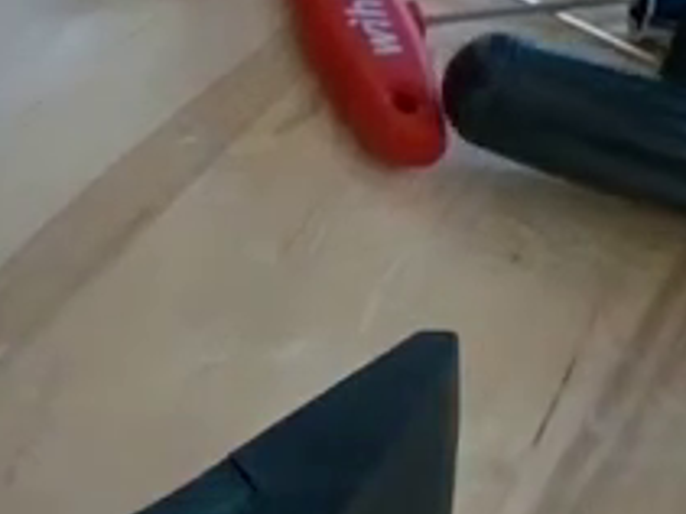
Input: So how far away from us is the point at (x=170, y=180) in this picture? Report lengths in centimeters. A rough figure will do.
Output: That's 23 cm.
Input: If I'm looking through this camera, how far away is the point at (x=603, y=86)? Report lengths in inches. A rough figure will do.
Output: Somewhere near 9 in.
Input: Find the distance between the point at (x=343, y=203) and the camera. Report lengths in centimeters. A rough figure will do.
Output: Close to 23 cm.
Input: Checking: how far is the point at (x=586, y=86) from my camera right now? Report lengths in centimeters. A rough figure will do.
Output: Roughly 22 cm from the viewpoint.
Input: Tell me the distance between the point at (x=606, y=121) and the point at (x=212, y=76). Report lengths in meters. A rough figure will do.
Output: It's about 0.09 m.
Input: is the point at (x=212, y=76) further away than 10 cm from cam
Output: yes
